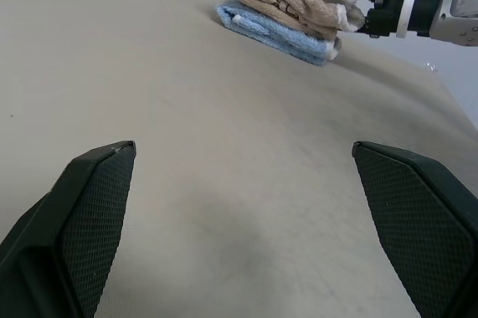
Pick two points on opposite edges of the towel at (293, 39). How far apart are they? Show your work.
Real size ≈ 16.9 cm
Endpoints: (217, 10), (336, 55)
Apparent size = sqrt((336 - 217)^2 + (55 - 10)^2) = 127 px
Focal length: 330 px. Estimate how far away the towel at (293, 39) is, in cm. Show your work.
Distance = focal length * real size / apparent size = 330 * 16.9 / 127 = 43.9 cm
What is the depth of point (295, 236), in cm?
16.5
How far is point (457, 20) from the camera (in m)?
0.339
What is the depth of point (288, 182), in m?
0.202
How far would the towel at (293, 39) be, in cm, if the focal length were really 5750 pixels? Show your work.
Distance = focal length * real size / apparent size = 5750 * 16.9 / 127 = 765.2 cm
